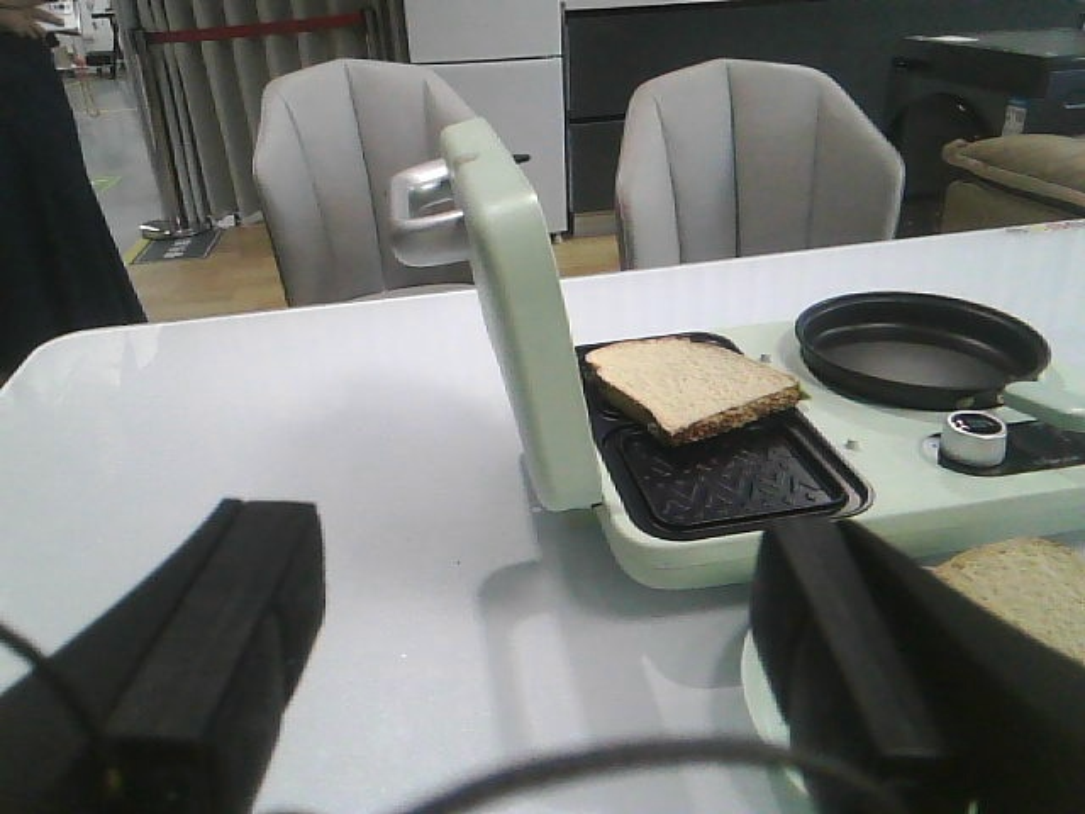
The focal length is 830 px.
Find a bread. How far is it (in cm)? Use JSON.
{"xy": [690, 390], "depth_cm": 54.4}
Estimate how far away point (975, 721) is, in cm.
7.3
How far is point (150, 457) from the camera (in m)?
0.646
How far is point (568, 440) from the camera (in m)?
0.386
